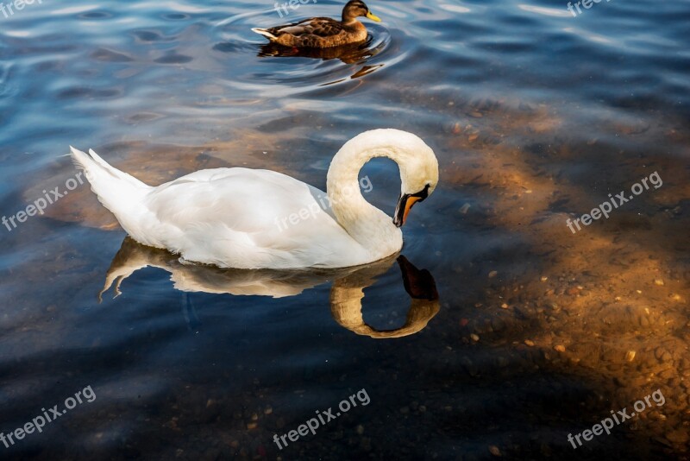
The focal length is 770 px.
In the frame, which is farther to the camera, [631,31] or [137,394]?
[631,31]

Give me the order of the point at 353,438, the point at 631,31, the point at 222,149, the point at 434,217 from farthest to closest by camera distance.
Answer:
the point at 631,31, the point at 222,149, the point at 434,217, the point at 353,438

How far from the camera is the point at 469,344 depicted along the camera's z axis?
5125mm

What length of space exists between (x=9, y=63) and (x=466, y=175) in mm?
6630

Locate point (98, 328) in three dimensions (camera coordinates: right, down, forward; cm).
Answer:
(-172, 69, 540)

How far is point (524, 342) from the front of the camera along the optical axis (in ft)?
16.8

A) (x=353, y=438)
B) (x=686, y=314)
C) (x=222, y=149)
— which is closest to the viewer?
(x=353, y=438)

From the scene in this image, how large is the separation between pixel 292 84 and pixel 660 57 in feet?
14.8

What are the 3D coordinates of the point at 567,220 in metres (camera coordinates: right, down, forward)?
(1.88, -0.08, 6.50)

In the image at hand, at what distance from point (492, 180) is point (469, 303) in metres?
1.89

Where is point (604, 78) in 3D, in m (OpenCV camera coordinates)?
(3.05, -1.79, 9.07)

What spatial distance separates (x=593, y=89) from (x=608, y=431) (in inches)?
210

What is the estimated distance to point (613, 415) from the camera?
4551 mm

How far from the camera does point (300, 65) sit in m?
10.2

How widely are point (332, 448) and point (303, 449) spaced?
17cm

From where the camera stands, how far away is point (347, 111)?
28.2 ft

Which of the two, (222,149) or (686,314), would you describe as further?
(222,149)

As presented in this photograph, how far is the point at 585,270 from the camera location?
19.1ft

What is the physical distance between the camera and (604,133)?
25.6 ft

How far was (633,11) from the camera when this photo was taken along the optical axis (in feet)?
36.3

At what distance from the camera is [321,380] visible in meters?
4.89

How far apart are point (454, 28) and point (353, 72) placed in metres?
2.02

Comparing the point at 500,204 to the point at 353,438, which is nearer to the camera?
the point at 353,438
